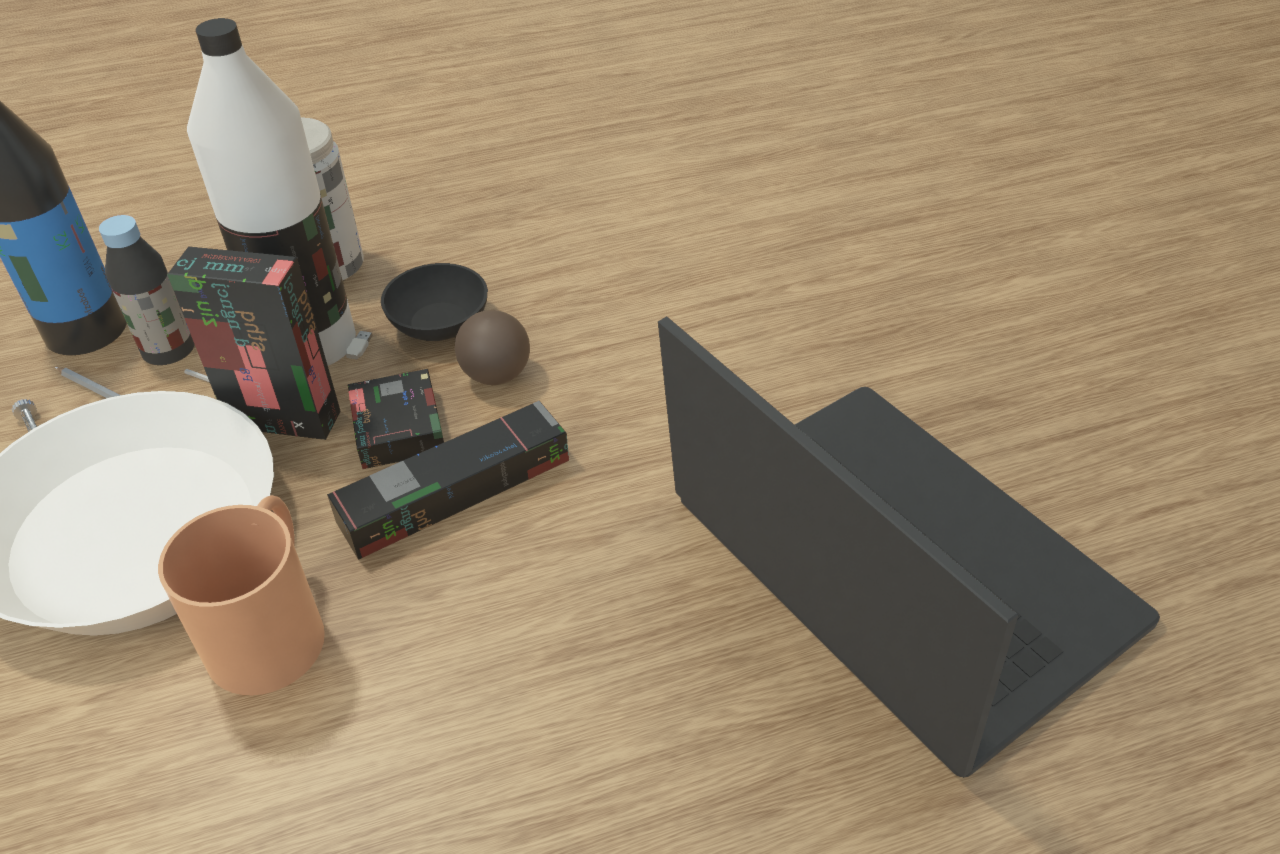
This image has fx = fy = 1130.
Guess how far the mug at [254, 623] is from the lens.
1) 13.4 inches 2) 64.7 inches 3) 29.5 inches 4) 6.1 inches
3)

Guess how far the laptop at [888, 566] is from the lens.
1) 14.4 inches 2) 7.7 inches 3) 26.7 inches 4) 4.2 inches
3)

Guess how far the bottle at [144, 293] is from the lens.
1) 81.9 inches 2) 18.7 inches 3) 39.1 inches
3)

